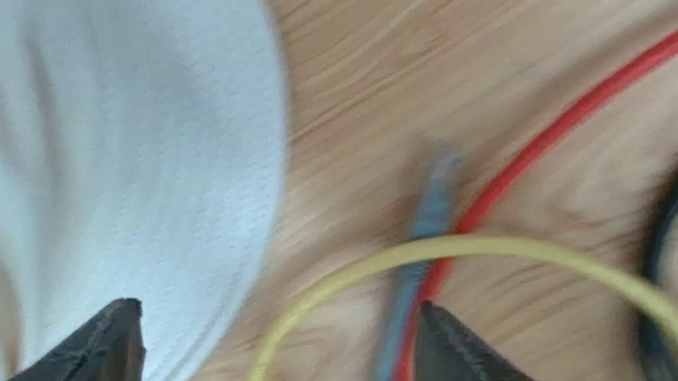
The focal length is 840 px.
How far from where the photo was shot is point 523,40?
10.08 inches

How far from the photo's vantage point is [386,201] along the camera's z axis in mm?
271

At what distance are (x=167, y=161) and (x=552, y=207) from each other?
0.122m

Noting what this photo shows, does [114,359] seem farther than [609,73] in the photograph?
No

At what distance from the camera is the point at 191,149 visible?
0.264 m

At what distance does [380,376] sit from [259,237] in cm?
6.4

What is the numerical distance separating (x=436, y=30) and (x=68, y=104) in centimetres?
11.0

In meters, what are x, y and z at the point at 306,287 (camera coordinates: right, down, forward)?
(-0.011, 0.032, 0.280)

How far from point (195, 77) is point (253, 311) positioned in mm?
81

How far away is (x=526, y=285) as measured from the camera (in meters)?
0.276

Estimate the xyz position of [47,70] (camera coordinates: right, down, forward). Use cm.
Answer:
(-7.7, -3.2, 21.8)

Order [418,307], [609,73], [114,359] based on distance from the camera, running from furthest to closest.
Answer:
1. [418,307]
2. [609,73]
3. [114,359]

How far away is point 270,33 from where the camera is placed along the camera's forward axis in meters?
0.257

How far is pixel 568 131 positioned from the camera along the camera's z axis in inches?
10.33

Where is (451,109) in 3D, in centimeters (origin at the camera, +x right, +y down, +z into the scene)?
(3.4, -2.5, 26.2)

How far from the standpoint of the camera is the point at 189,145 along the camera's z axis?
10.38 inches

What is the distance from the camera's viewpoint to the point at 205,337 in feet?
0.933

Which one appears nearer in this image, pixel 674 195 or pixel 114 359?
pixel 114 359

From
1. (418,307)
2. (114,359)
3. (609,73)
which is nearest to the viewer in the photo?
(114,359)

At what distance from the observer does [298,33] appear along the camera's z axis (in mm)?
258

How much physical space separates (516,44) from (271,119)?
0.077 metres

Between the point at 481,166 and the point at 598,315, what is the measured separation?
63 mm

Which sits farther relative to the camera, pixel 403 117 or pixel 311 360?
pixel 311 360
